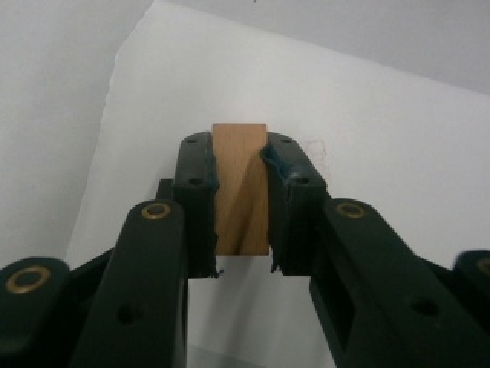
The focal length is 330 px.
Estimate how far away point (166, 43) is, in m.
0.12
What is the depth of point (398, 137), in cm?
11.5
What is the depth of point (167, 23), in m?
0.12
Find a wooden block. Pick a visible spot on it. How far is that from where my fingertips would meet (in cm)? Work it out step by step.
Where the fingertips would meet: pixel (233, 169), depth: about 10.8 cm
Wooden block: pixel (238, 138), depth: about 9.9 cm
Forward = object depth - fingertip depth = 9.9 - 10.8 = -0.9 cm
Right of the fingertips: about 0.1 cm
Down from the fingertips: about -0.9 cm
Total distance = sqrt(forward^2 + right^2 + down^2) = sqrt((-0.9)^2 + 0.1^2 + (-0.9)^2) = 1.3 cm
